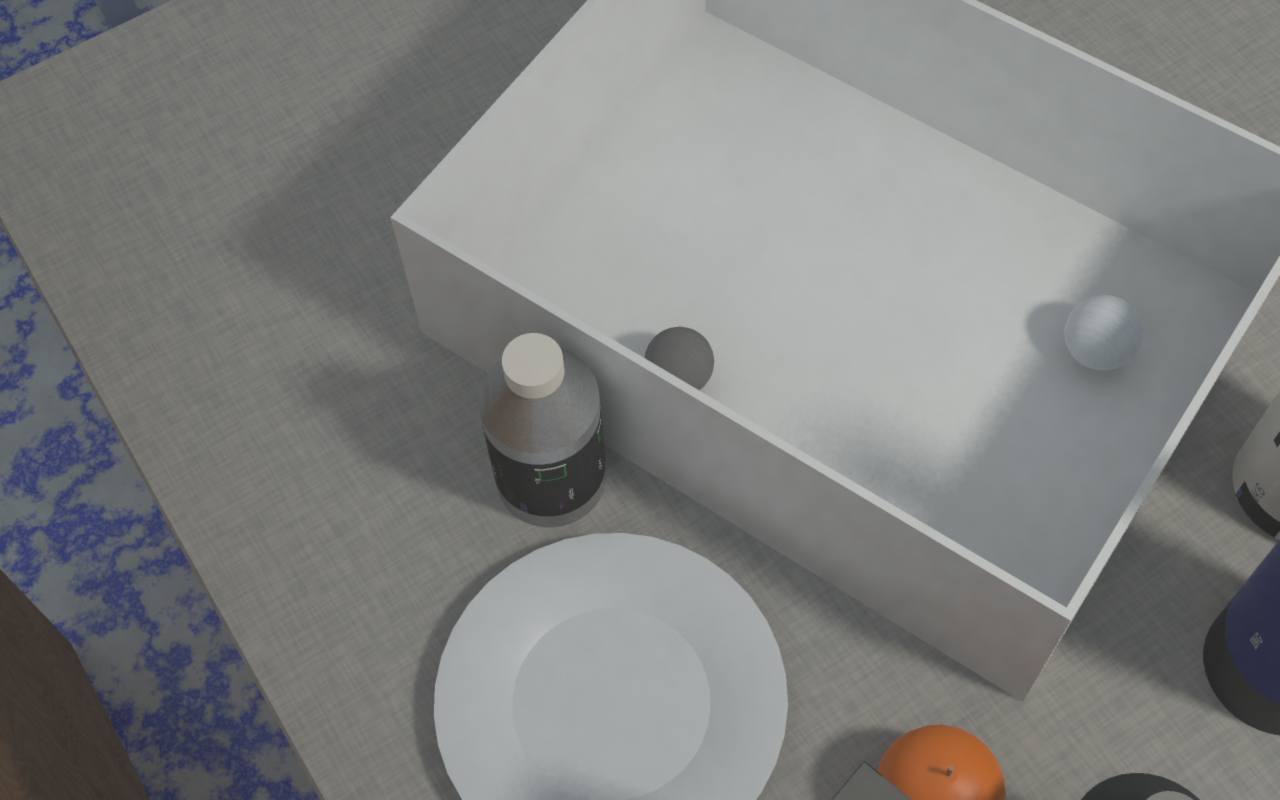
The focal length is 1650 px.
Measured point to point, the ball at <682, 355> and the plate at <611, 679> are 0.183 m apart.
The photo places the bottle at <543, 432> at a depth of 0.828 m.
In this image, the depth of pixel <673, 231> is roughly 1.002 m.
